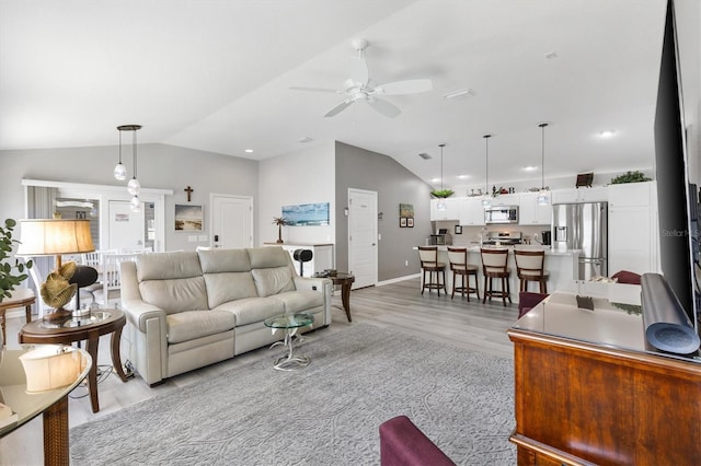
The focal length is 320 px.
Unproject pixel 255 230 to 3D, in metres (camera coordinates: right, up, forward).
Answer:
(-2.33, 0.07, 7.95)

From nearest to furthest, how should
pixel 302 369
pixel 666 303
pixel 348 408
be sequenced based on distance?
pixel 666 303
pixel 348 408
pixel 302 369

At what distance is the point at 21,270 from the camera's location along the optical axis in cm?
144

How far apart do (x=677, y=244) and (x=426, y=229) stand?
8.09 m

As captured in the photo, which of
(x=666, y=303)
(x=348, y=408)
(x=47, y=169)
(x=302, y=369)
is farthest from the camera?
(x=47, y=169)

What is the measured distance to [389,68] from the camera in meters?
3.62

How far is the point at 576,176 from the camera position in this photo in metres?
7.45

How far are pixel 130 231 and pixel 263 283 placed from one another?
3829mm

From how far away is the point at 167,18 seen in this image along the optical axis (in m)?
2.24

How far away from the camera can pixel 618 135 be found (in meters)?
5.75

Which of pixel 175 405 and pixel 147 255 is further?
pixel 147 255

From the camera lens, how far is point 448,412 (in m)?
2.24

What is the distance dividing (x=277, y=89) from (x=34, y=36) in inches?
93.0

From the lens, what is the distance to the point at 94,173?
565 cm

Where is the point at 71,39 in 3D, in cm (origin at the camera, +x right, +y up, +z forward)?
(-192, 133, 222)

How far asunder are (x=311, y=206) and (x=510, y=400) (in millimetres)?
5222

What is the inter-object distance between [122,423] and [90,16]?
8.66ft

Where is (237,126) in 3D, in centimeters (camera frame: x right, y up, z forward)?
(-193, 181, 550)

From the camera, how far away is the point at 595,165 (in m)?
7.02

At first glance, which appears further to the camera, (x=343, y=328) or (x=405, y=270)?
(x=405, y=270)

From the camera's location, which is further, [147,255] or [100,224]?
[100,224]

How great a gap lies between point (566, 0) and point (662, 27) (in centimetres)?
113

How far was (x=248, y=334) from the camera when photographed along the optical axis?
3260 millimetres
